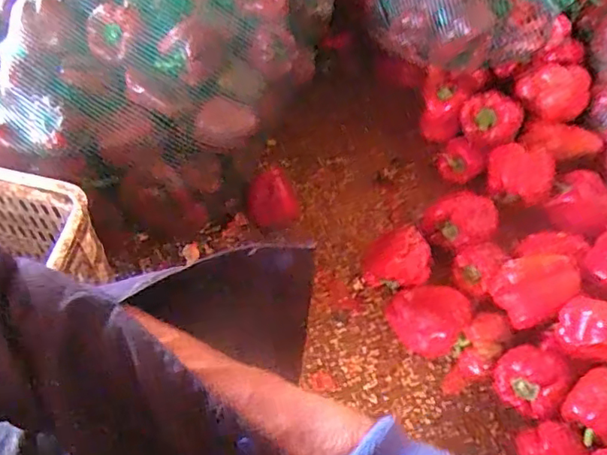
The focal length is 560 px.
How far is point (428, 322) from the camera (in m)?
0.80
